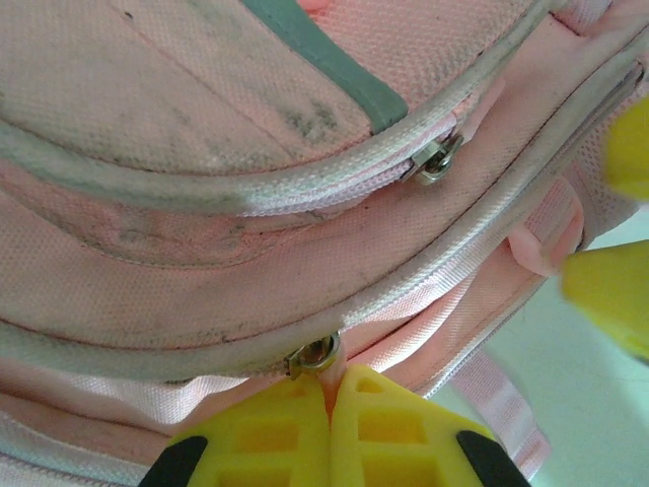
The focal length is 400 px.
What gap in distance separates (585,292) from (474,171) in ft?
0.213

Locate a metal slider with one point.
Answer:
(314,354)

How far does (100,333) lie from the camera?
2.91 inches

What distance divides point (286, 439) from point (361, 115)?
0.196ft

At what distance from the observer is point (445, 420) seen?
6.7 cm

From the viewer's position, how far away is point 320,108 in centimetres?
7.6

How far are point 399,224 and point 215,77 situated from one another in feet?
0.161

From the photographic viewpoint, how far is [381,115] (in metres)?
0.077

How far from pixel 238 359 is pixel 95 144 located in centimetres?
4.6

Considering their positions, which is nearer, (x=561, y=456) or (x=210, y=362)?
(x=210, y=362)

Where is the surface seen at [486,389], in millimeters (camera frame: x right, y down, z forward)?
(89, 82, 219)

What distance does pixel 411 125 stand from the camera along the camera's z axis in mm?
77

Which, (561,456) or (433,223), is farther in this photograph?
(561,456)

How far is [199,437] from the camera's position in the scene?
0.063 meters

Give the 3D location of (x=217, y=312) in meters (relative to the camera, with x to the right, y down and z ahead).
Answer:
(-0.021, 0.014, 0.079)

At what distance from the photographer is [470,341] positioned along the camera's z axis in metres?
0.150

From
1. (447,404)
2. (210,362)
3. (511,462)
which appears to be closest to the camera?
(511,462)

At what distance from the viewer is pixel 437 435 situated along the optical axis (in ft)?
0.204
